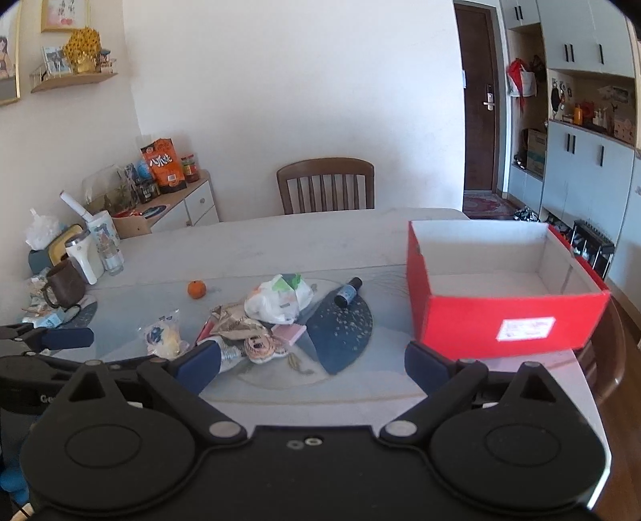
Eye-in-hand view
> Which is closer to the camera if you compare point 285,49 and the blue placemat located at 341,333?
The blue placemat located at 341,333
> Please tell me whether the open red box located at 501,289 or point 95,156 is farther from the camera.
Point 95,156
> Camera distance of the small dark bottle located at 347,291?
47.4 centimeters
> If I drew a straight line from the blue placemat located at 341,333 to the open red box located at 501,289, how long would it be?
29.6 centimeters
